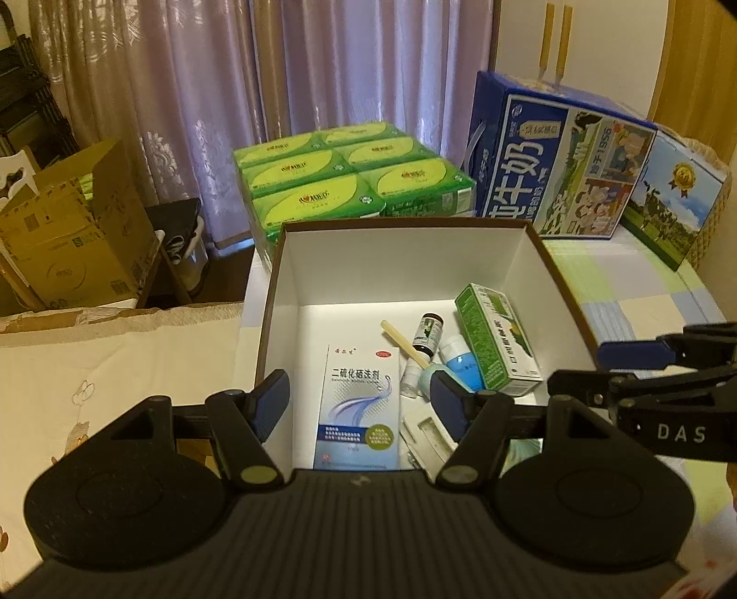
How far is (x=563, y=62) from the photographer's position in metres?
0.661

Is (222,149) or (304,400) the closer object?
(304,400)

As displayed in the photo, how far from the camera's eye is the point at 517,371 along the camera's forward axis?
0.279 meters

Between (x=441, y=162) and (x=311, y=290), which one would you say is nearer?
(x=311, y=290)

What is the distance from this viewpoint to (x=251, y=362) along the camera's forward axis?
0.339 metres

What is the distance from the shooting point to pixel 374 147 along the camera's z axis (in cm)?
45.8

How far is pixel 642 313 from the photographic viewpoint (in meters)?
0.377

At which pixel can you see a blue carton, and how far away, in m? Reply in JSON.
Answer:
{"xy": [356, 405], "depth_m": 0.267}

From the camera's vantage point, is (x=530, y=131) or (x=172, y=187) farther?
(x=172, y=187)

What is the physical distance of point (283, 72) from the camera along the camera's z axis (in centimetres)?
101.9

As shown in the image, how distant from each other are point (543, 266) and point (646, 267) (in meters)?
0.357

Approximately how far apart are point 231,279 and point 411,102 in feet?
3.541

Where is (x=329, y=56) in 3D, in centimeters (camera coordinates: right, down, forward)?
(-11.8, -87.6, 105.2)

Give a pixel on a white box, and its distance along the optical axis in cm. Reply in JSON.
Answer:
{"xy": [405, 262], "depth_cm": 34.9}

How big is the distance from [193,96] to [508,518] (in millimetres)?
1470

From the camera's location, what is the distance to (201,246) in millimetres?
1377

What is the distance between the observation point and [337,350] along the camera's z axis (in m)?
0.303

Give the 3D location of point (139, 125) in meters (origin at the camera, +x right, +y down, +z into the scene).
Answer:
(-0.919, -0.696, 1.081)

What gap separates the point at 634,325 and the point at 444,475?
0.473 metres
